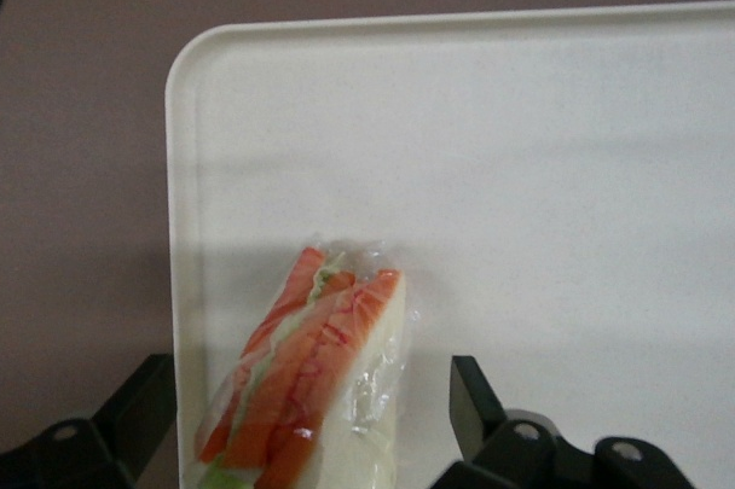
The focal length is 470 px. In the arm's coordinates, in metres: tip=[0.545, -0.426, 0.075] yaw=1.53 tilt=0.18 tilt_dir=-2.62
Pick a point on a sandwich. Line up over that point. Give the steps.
Sandwich: at (313, 382)
Spot straight below the gripper: (316, 363)
Gap right in the image ~ -0.001 m
Gap up in the image ~ -0.005 m
Image right, in the arm's axes = (cos(yaw), sin(yaw)) = (cos(1.53), sin(1.53)) = (0.041, 0.999)
Image up, in the arm's axes = (-sin(yaw), cos(yaw)) = (-0.999, 0.041)
Move = gap right * image right + gap up * image up = -0.001 * (0.041, 0.999) + (-0.005) * (-0.999, 0.041) = (0.005, -0.001) m
Goal = tip + move = (0.545, -0.426) + (0.005, -0.001) = (0.550, -0.427) m
Distance to move = sqrt(0.005**2 + (-0.001)**2) = 0.005 m
Lined up already (within 0.02 m)? 0.005 < 0.02, so yes
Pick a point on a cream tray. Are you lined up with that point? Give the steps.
Cream tray: at (542, 159)
Spot straight below the gripper: (316, 363)
Gap right in the image ~ 0.097 m
Gap up in the image ~ 0.076 m
Image right, in the arm's axes = (cos(yaw), sin(yaw)) = (cos(1.53), sin(1.53)) = (0.041, 0.999)
Image up, in the arm's axes = (-sin(yaw), cos(yaw)) = (-0.999, 0.041)
Move = gap right * image right + gap up * image up = 0.097 * (0.041, 0.999) + 0.076 * (-0.999, 0.041) = (-0.072, 0.100) m
Goal = tip + move = (0.545, -0.426) + (-0.072, 0.100) = (0.473, -0.326) m
Distance to move = sqrt((-0.072)**2 + 0.100**2) = 0.123 m
Lined up (within 0.02 m)? 0.123 >= 0.02, so no
